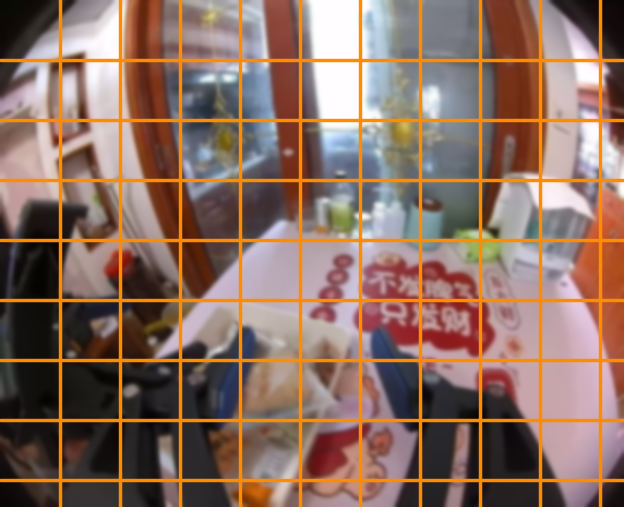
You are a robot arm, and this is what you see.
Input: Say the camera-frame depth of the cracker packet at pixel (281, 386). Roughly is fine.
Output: The camera is 11 in from the cracker packet at pixel (281, 386).
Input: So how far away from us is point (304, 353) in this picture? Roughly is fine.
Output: Its depth is about 12 in.
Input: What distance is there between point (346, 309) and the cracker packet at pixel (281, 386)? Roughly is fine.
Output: ~10 in
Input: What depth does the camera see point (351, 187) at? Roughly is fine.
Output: 29 in.
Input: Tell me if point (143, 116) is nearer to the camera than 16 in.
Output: No
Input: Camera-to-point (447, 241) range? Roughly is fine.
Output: That's 27 in.
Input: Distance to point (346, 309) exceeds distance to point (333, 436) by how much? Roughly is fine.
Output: 8 in, approximately.
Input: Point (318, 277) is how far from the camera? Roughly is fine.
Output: About 23 in from the camera.
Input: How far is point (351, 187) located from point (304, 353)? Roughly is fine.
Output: Somewhere around 23 in.
